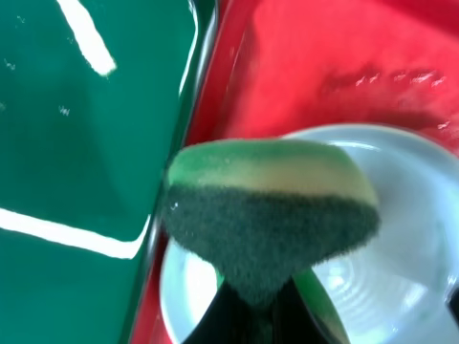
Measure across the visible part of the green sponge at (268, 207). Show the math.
Physical size ≈ 3.8 cm
Opposite edges: (225, 142), (308, 266)
Size in pixels = √((308 - 225)² + (266 - 142)²) = 149 px
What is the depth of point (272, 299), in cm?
7.3
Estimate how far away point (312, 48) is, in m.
0.150
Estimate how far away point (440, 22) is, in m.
0.151
